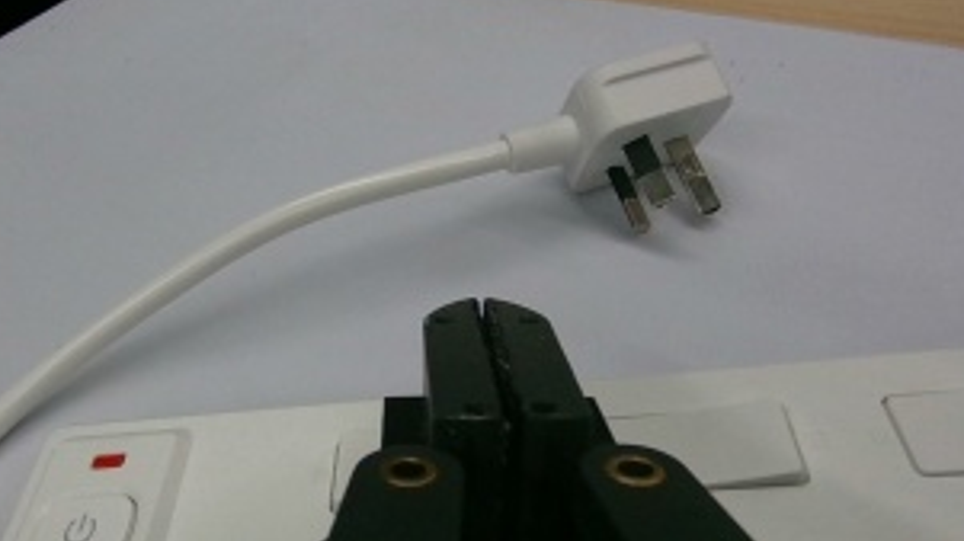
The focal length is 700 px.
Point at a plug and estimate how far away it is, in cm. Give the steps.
Location: (645, 104)
Edges: (566, 165), (711, 124)
Apparent size = sqrt((711 - 566)^2 + (165 - 124)^2) = 151 px
Real size: about 3.6 cm
Depth = focal length * real size / apparent size = 700 * 3.6 / 151 = 16.7 cm
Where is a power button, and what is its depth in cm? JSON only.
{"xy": [84, 523], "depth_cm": 11.9}
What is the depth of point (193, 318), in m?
0.186
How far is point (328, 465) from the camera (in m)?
0.118
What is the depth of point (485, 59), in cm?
24.5
